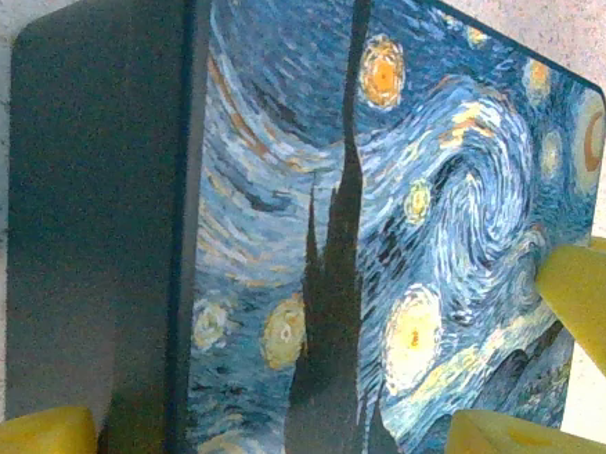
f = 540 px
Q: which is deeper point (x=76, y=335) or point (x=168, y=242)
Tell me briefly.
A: Point (x=76, y=335) is the more distant one.
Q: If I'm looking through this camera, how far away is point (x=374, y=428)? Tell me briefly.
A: Its depth is about 10.7 cm.
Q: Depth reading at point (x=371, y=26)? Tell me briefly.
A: Depth: 8.9 cm.
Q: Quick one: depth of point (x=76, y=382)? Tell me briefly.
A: 9.1 cm.
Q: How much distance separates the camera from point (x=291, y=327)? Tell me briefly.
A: I'd estimate 8.5 cm.
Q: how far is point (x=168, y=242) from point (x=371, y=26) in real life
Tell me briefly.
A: About 4.9 cm apart.
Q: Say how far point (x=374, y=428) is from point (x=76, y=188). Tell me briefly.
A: About 7.3 cm, straight-line.
